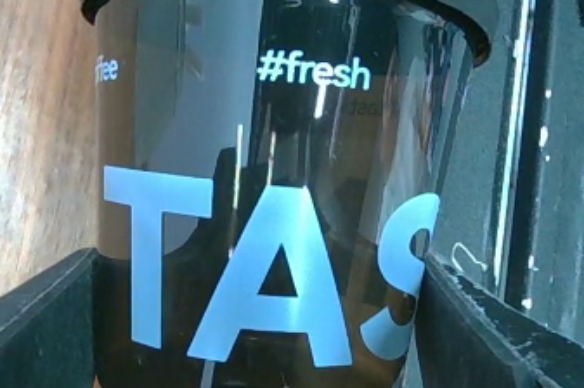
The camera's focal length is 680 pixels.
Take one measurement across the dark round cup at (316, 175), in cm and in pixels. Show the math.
Actual size ≈ 6.2 cm
Edges: (103, 183), (439, 171)
Size in pixels = sqrt((439 - 103)^2 + (183 - 171)^2) = 336 px
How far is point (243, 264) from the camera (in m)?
0.113
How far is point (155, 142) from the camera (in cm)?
11.6
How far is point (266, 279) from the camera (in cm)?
11.3
